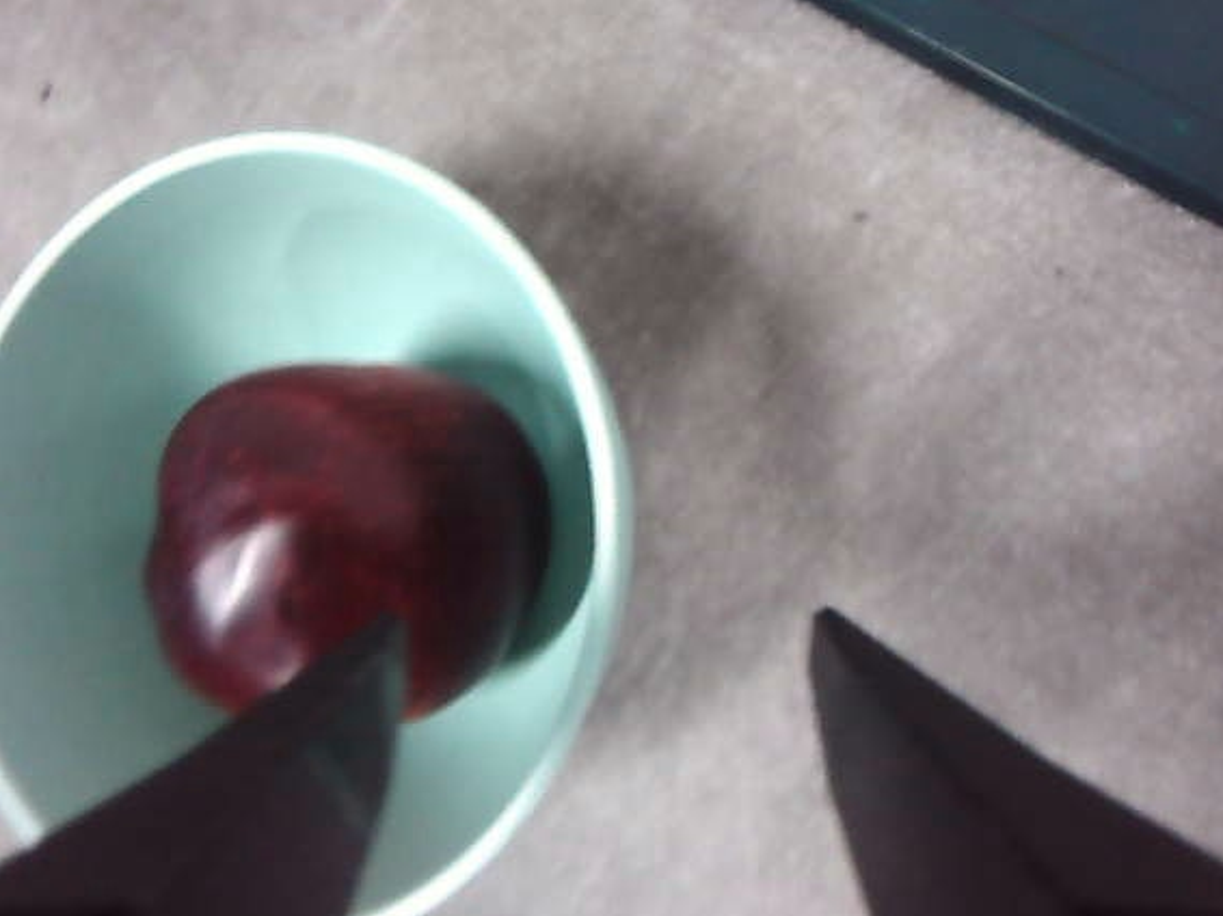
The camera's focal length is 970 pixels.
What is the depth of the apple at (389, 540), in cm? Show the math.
Physical size ≈ 6.3 cm
Edge pixels: (155, 532), (546, 546)
Size in the image = √((546 − 155)² + (546 − 532)²) = 391 px
Distance from the camera = focal length × physical size / size in the image = 970 × 6.3 / 391 = 15.6 cm
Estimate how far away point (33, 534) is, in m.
0.168
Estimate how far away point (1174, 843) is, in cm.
7.2
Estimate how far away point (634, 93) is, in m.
0.192
